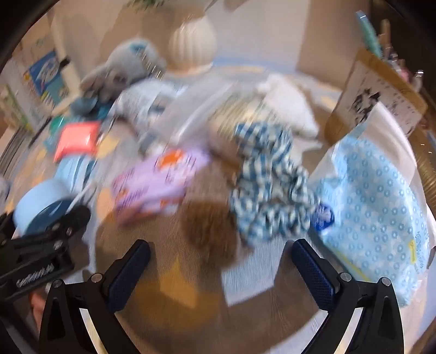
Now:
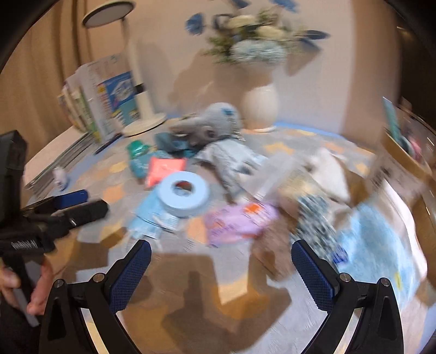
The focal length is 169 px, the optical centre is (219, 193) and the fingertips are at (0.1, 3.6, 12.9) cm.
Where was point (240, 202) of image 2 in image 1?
[154, 154]
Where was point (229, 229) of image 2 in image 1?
[136, 196]
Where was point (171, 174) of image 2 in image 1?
[78, 140]
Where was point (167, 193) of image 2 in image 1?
[71, 165]
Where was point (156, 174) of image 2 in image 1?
[62, 146]
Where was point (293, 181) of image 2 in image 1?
[230, 109]
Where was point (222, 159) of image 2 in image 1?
[132, 104]
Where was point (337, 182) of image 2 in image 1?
[299, 111]
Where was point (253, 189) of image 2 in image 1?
[169, 131]
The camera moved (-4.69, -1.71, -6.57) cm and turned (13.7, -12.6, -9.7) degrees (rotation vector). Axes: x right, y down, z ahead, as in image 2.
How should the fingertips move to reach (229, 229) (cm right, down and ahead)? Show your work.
In image 1: (136, 196)
Lens distortion: too large to triangulate
Depth by eye ≈ 17.8 cm
Right of the camera = (x - centre x) × depth / focal length = (229 - 219) × 17.8 / 169 = 1.1 cm
Down from the camera = (y - centre y) × depth / focal length = (229 - 193) × 17.8 / 169 = 3.8 cm
From the fingertips = (right, down, depth) - fingertips = (1.1, 3.8, 17.8) - (0.1, 3.6, 12.9) = (1.0, 0.2, 4.9) cm
Between the fingers? no
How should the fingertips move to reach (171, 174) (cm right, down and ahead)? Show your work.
In image 1: (78, 140)
Lens distortion: too large to triangulate
Depth by eye ≈ 23.5 cm
Right of the camera ≈ -7.0 cm
Down from the camera ≈ -2.7 cm
From the fingertips = (right, down, depth) - fingertips = (-7.0, -2.7, 23.5) - (0.1, 3.6, 12.9) = (-7.1, -6.3, 10.6) cm
Between the fingers? no
